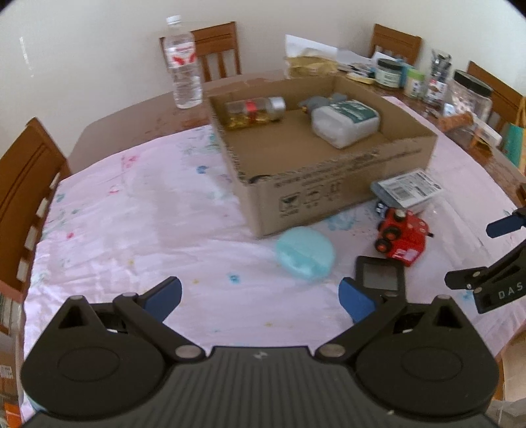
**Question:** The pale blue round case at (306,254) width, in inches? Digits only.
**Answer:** 2.2

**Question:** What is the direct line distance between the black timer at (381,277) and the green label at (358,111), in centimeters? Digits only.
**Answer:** 22.4

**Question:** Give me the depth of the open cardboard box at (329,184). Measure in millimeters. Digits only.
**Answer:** 223

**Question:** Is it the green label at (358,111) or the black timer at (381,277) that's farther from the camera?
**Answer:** green label

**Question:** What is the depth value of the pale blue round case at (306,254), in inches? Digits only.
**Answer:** 8.4

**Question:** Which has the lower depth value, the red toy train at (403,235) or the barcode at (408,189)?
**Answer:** red toy train

